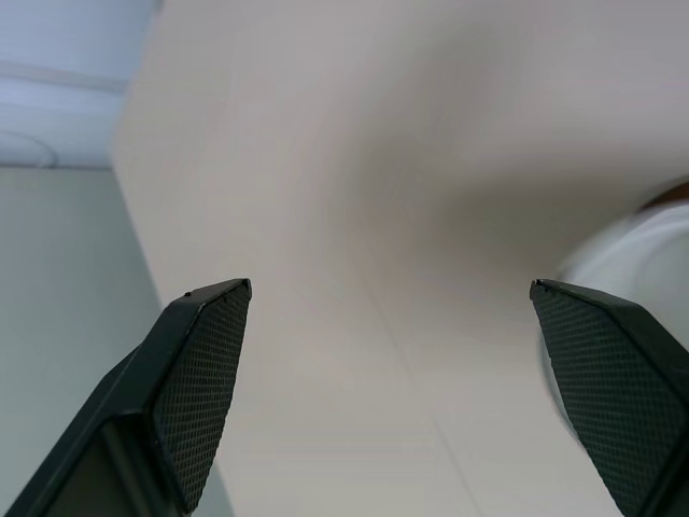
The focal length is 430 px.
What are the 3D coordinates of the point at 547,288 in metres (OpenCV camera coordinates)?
(0.046, 0.006, 0.096)

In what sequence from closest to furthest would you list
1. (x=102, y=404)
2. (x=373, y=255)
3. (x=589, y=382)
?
(x=102, y=404), (x=589, y=382), (x=373, y=255)

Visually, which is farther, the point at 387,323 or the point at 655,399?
the point at 387,323

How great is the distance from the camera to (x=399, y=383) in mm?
328

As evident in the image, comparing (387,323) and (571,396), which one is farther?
(387,323)

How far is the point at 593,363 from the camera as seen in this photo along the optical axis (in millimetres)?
77

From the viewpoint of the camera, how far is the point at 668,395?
6.0 cm

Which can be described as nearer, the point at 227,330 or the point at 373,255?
the point at 227,330

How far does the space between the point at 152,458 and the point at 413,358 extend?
0.270 m

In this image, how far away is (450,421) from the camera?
300 millimetres

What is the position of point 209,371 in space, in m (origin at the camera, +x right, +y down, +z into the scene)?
(-0.024, 0.020, 0.075)

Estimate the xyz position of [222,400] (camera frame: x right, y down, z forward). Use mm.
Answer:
(-24, 28, 84)

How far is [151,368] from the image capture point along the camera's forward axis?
0.199 ft

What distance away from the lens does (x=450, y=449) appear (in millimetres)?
305

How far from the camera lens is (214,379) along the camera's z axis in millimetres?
79

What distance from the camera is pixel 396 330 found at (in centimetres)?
32.1

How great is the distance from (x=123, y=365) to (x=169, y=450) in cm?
1.4

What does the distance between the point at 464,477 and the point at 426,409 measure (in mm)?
52

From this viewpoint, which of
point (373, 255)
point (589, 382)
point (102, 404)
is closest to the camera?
point (102, 404)

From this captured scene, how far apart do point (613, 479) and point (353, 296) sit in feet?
0.902

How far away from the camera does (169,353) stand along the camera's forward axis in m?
0.063

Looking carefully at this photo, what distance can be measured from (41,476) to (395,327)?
28.1cm

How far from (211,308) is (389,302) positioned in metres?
0.252
